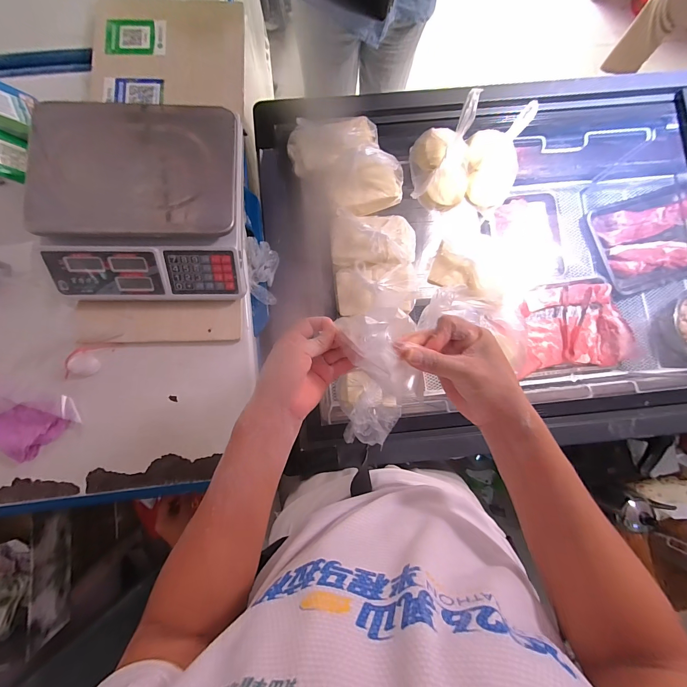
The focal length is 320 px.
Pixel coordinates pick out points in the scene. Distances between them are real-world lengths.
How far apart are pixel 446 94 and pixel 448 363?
738 mm

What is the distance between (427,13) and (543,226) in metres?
0.669

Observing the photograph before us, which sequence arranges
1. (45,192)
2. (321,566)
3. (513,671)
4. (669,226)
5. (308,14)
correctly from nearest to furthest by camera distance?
(513,671), (321,566), (45,192), (308,14), (669,226)

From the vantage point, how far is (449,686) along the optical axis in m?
0.176

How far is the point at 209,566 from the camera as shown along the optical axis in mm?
321

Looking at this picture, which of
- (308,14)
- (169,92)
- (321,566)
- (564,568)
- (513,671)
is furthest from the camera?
(308,14)

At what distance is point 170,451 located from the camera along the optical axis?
59.5 centimetres

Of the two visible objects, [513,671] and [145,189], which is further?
[145,189]

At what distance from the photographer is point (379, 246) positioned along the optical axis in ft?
2.113

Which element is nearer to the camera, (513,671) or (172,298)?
(513,671)

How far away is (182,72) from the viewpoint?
67.8 centimetres

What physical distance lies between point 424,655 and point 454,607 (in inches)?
2.63

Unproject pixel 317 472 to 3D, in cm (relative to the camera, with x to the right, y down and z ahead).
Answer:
(-5.2, 26.1, 65.1)

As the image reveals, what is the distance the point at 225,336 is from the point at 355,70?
95.7cm

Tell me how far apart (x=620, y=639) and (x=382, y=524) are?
21.9 cm

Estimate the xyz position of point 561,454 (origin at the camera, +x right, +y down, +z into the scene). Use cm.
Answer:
(22.3, 11.4, 33.0)

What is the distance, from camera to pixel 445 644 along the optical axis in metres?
0.204

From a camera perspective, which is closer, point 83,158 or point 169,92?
point 83,158

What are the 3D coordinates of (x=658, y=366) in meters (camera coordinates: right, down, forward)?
(1.041, 0.075, 1.066)

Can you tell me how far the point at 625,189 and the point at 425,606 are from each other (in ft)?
4.656

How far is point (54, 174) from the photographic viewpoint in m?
0.508

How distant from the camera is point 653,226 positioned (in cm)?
104.3

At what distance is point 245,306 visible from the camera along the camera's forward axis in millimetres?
637
